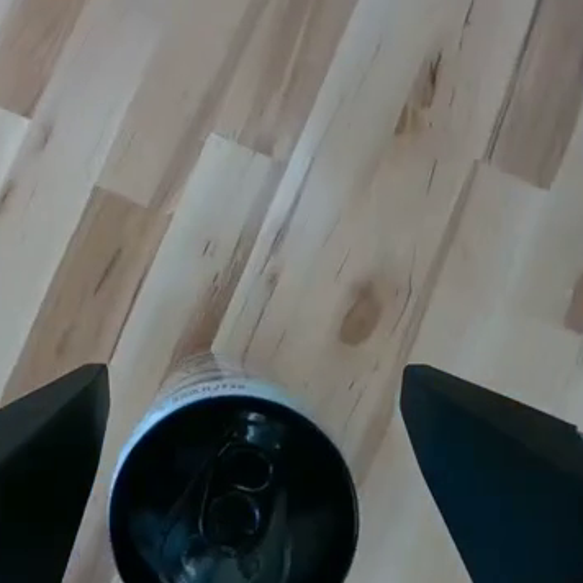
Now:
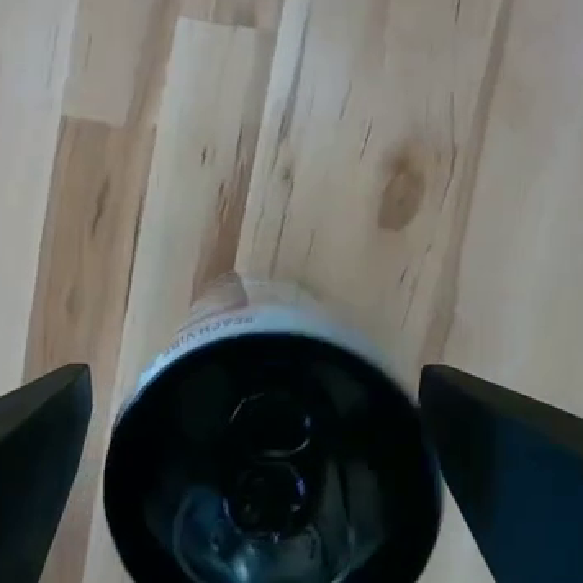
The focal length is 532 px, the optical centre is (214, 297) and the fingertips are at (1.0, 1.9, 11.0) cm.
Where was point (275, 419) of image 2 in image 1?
[249, 461]
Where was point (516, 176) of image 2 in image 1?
[455, 323]
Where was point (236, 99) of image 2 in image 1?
[243, 209]
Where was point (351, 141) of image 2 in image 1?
[329, 264]
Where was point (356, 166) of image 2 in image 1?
[330, 284]
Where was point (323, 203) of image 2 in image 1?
[297, 310]
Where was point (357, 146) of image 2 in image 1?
[334, 269]
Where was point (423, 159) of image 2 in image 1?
[383, 292]
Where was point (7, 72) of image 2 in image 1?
[56, 141]
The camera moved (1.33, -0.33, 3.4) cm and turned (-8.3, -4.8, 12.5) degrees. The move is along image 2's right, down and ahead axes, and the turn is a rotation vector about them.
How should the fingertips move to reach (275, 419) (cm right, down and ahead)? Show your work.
Same point in image 1: (249, 461)
Lens distortion: small
Corrected for the turn = (249, 461) rotated by (8.3, 4.8, -12.5) degrees = (318, 366)
Shift in y = 366 - 419 = -53 px
Pixels from centre = 366 - 297 = 69 px
Depth = (focal length * move down - pixels from centre * move ahead) / shift = (532 * (-0.33) - 69 * 3.4) / (-53) = (-175.56 - 234.6) / (-53) = -410.16 / (-53) = 7.7 cm
Right of the camera = (x - centre x) * depth / focal length = (275 - 214) * 7.7 / 532 = 0.9 cm
Down from the camera = (y - centre y) * depth / focal length = (419 - 297) * 7.7 / 532 = 1.8 cm
From the fingertips = (right, down, depth) - fingertips = (0.9, 1.8, 7.7) - (1.0, 1.9, 11.0) = (-0.1, -0.1, -3.3) cm
Between the fingers? maybe
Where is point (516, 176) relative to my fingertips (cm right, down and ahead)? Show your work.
Same point in image 1: (455, 323)
Lens distortion: small, but the parallax is too slight for a reliable depth
Depth ≈ 22.4 cm
Right of the camera = (x - centre x) * depth / focal length = (516 - 214) * 22.4 / 532 = 12.7 cm
Down from the camera = (y - centre y) * depth / focal length = (176 - 297) * 22.4 / 532 = -5.1 cm
From the fingertips = (right, down, depth) - fingertips = (12.7, -5.1, 22.4) - (1.0, 1.9, 11.0) = (11.7, -7.0, 11.4) cm
Between the fingers? no
